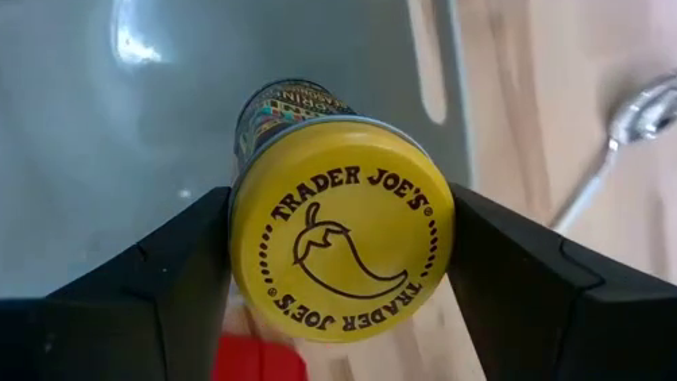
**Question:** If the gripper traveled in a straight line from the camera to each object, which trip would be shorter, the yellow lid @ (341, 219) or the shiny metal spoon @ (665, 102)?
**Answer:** the yellow lid

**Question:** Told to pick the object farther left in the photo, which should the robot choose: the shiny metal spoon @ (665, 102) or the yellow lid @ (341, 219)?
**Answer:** the yellow lid

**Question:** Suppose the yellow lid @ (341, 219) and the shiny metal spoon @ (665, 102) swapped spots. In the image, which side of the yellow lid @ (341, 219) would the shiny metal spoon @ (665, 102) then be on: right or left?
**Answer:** left

